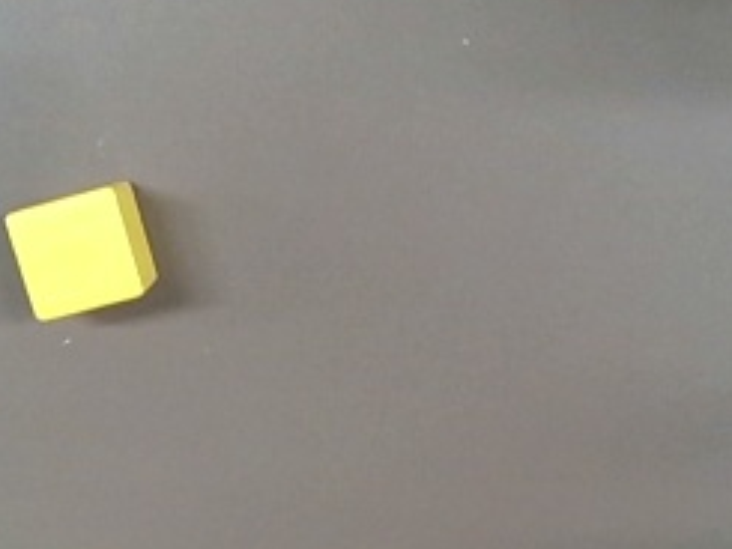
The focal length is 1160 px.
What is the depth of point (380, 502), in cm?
57.3
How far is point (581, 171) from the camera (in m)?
0.534
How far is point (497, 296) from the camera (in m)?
0.549
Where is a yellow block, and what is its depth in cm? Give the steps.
Location: (79, 243)
Endpoints: (23, 268), (144, 235)
Span in pixels = sqrt((144 - 23)**2 + (268 - 235)**2) = 125 px
Real span ~ 5.5 cm
Distance = focal length * real span / span in pixels = 1160 * 5.5 / 125 = 51.0 cm
